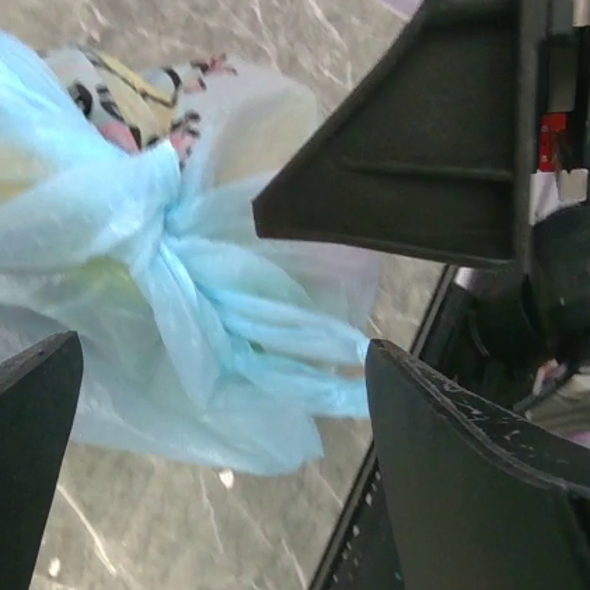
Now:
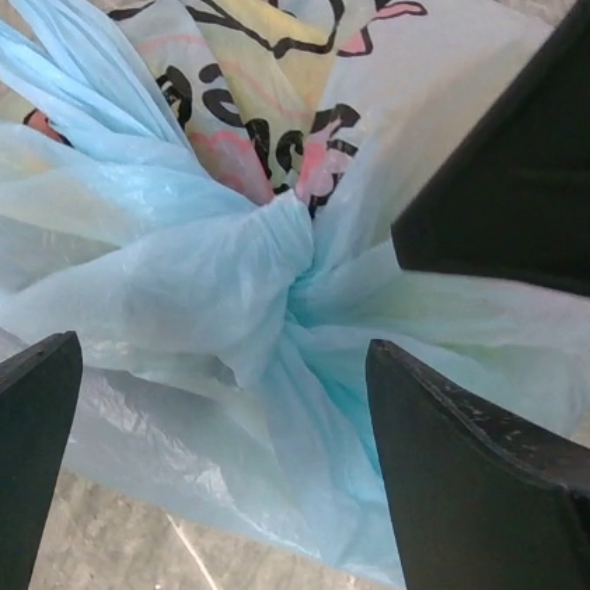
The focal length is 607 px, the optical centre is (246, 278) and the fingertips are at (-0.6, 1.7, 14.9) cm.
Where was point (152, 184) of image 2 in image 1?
[71, 140]
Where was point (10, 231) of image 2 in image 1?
out of view
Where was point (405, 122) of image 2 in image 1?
[230, 119]
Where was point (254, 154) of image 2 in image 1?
[133, 141]
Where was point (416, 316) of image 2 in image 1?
[252, 241]
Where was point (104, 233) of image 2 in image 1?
[30, 174]
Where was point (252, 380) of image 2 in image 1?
[142, 268]
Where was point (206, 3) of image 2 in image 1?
[96, 57]
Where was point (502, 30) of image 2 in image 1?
[283, 86]
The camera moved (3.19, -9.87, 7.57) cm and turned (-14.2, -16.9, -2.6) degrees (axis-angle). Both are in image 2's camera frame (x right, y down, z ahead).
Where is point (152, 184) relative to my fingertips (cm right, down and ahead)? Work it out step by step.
Match in image 1: (71, 140)
Lens distortion: small
Without the rotation = (71, 140) rotated by (14.2, 16.9, 2.6) degrees = (258, -27)
Disparity in y = -27 - 184 = -211 px
Pixels from centre = -27 - 278 = -305 px
Depth = (focal length · move down - pixels from centre · move ahead) / disparity = (607 · (-9.87) - (-305) · 7.57) / (-211) = (-5991.09 - (-2308.85)) / (-211) = -3682.24 / (-211) = 17.5 cm
Right of the camera = (x - centre x) · depth / focal length = (152 - 246) · 17.5 / 607 = -2.7 cm
Down from the camera = (y - centre y) · depth / focal length = (184 - 278) · 17.5 / 607 = -2.7 cm
Offset = (right, down, depth) - fingertips = (-2.7, -2.7, 17.5) - (-0.6, 1.7, 14.9) = (-2.1, -4.4, 2.6) cm
Would closing now pinch that exact spot? no
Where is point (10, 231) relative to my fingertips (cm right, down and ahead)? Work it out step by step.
Match in image 1: out of view, so can't triangulate
Depth by eye ≈ 21.5 cm
Right of the camera = (x - centre x) · depth / focal length = (10 - 246) · 21.5 / 607 = -8.4 cm
Down from the camera = (y - centre y) · depth / focal length = (231 - 278) · 21.5 / 607 = -1.7 cm
Offset = (right, down, depth) - fingertips = (-8.4, -1.7, 21.5) - (-0.6, 1.7, 14.9) = (-7.8, -3.4, 6.6) cm
Would closing now pinch that exact spot? no
